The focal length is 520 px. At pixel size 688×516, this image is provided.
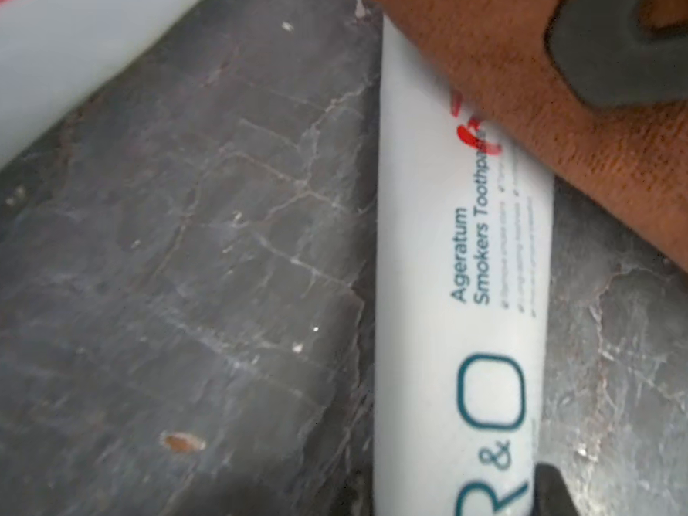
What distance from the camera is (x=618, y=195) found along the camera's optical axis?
0.090 metres

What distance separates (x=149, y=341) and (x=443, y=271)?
5.5 cm

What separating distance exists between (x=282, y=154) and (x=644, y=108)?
74mm

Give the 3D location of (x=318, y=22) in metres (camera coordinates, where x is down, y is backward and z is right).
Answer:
(-0.054, -0.126, -0.005)

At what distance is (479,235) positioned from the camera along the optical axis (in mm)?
92

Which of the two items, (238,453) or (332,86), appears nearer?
(238,453)

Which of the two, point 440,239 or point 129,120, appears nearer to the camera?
point 440,239

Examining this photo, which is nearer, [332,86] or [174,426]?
[174,426]

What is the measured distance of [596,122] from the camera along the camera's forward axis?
0.085m

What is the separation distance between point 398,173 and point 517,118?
2.5cm

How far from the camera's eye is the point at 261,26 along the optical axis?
0.124m

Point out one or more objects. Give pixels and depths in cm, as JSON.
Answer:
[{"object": "toothpaste tube", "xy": [459, 264], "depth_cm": 9.1}]

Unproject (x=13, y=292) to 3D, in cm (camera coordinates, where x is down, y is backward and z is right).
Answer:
(0.5, -10.5, -5.6)

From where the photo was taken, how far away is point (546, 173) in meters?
0.101

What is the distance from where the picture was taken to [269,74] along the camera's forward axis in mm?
121

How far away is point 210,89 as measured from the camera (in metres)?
0.119

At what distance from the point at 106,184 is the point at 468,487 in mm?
86

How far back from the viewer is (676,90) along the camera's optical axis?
7.2 centimetres
